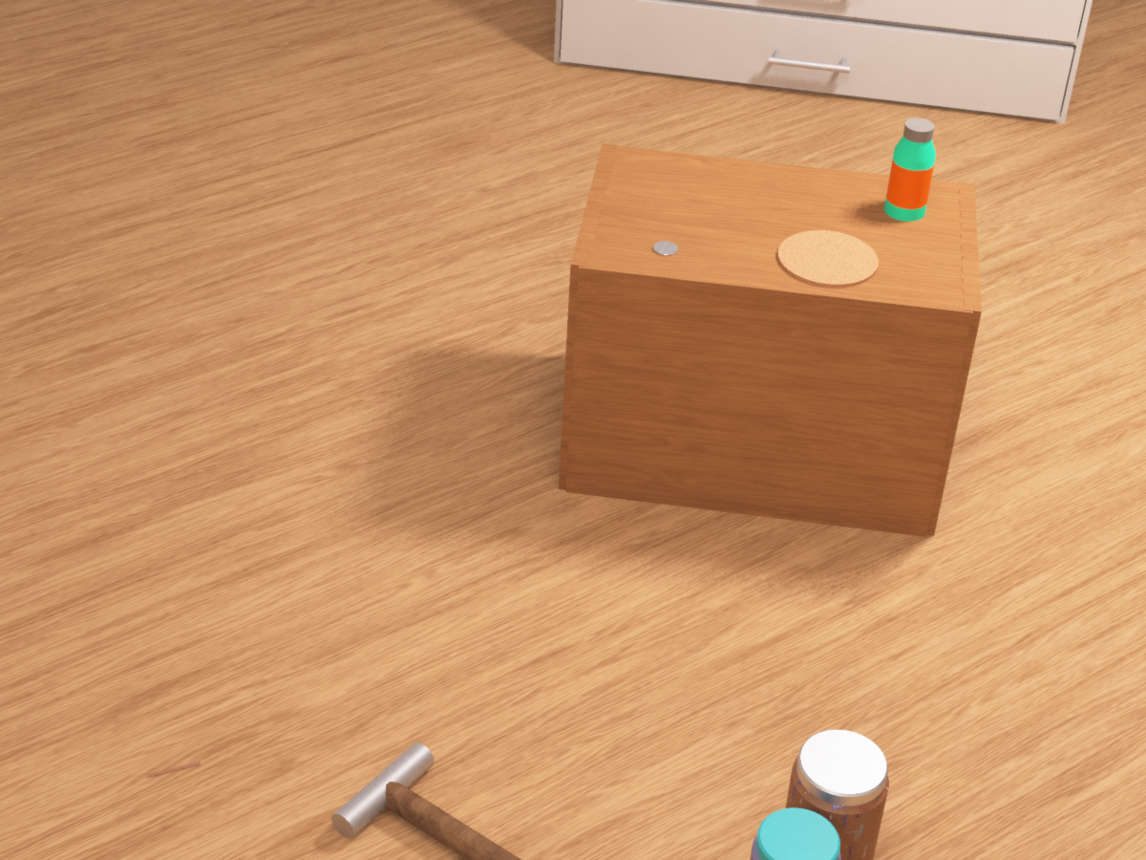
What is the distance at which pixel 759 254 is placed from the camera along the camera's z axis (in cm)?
196.1

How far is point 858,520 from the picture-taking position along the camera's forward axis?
2.070 m

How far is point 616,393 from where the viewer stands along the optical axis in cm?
201.2

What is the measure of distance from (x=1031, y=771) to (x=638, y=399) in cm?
54.8

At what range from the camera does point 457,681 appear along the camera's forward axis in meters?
1.864

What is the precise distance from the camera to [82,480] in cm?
208.0

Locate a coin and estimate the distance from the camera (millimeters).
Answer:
(666, 248), 1957 millimeters

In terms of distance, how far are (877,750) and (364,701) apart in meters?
0.500

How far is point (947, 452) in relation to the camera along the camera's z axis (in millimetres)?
2003

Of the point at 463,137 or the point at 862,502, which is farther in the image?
the point at 463,137

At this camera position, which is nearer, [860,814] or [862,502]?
[860,814]

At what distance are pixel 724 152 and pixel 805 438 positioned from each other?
2.674 ft

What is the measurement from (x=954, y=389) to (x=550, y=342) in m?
0.565

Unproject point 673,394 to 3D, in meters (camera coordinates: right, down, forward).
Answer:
(0.105, -0.037, 2.003)

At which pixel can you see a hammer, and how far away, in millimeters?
(413, 808), 1704 millimeters

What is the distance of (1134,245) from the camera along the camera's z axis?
2573mm

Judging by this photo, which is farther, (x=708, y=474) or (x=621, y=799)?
(x=708, y=474)

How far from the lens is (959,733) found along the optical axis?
184.1cm

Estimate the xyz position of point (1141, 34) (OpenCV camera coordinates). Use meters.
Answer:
(0.917, -0.637, 3.092)
